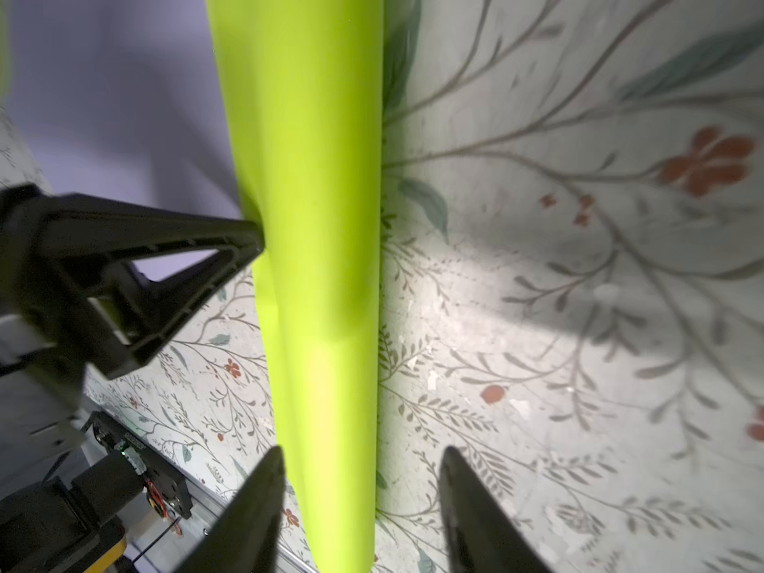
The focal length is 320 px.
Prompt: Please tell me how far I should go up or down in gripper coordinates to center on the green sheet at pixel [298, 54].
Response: Shift 10.1 centimeters up.

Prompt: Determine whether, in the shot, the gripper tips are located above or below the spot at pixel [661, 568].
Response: In the shot, the gripper tips are above the spot at pixel [661, 568].

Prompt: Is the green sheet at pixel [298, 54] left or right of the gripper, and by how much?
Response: Roughly 2.0 centimeters left for the green sheet.

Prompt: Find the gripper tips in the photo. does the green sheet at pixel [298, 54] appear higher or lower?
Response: The green sheet at pixel [298, 54] is higher in the photo.

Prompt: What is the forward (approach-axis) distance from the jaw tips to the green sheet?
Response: 4.6 centimeters forward.

